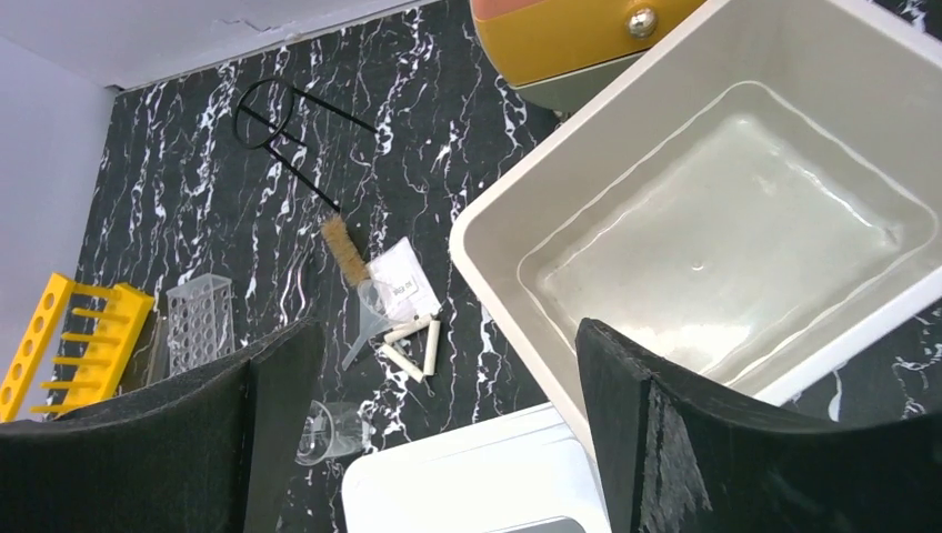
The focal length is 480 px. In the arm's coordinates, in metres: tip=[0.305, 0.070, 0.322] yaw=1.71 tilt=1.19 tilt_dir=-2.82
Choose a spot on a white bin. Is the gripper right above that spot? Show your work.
White bin: at (689, 244)
Spot straight below the gripper: (601, 379)
Error right in the image ≈ 0.084 m
Error up in the image ≈ 0.111 m
Image right, in the arm's axes = (cos(yaw), sin(yaw)) = (cos(1.71), sin(1.71)) = (-0.139, 0.990)
Image up, in the arm's axes = (-sin(yaw), cos(yaw)) = (-0.990, -0.139)
Move = error right × image right + error up × image up = 0.084 × (-0.139, 0.990) + 0.111 × (-0.990, -0.139) = (-0.122, 0.068) m
Goal = tip + move = (0.305, 0.070) + (-0.122, 0.068) = (0.183, 0.138) m
Length of the move = √((-0.122)² + 0.068²) = 0.140 m
Lined up (within 0.02 m)? 0.140 ≥ 0.02, so no
